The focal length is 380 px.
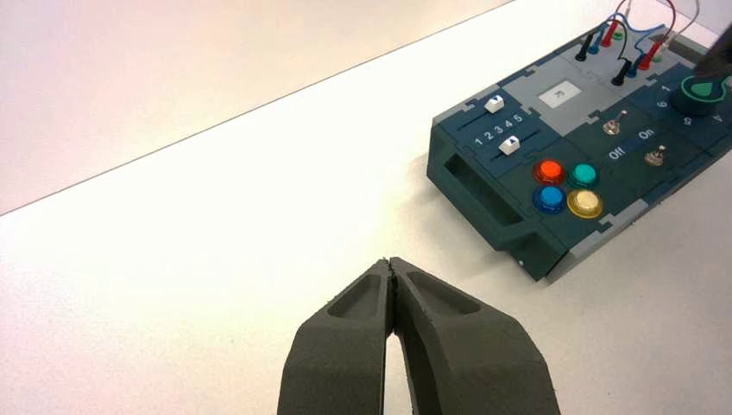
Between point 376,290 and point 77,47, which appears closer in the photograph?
point 376,290

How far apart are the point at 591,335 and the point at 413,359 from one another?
1.174 ft

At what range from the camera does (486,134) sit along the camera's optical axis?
0.43 metres

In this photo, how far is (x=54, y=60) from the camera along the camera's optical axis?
1.288ft

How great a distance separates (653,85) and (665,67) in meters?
0.04

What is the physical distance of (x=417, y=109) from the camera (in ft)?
1.76

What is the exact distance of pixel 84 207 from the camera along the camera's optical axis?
0.48 metres

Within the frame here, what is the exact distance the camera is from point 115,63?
423 millimetres

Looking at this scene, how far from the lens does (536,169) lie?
39.9 centimetres

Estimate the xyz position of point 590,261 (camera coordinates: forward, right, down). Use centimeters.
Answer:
(42.1, 25.5, 5.8)

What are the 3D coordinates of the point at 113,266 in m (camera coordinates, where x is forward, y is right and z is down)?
(0.440, -0.298, 0.067)

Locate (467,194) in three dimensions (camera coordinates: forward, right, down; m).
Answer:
(0.397, 0.108, -0.018)

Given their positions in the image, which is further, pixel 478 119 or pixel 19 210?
pixel 19 210

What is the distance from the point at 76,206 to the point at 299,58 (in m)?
0.36

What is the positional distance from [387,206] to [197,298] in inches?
9.51

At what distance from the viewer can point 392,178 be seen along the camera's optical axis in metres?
0.48

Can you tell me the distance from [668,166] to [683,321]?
161mm

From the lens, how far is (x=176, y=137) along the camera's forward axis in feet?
1.74

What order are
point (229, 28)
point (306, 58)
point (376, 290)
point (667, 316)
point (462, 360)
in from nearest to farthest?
point (462, 360)
point (376, 290)
point (667, 316)
point (229, 28)
point (306, 58)

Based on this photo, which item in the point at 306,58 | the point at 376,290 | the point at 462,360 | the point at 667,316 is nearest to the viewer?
the point at 462,360

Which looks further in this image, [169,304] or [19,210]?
[19,210]

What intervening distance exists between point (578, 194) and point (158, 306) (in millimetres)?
461

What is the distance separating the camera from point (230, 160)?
512mm
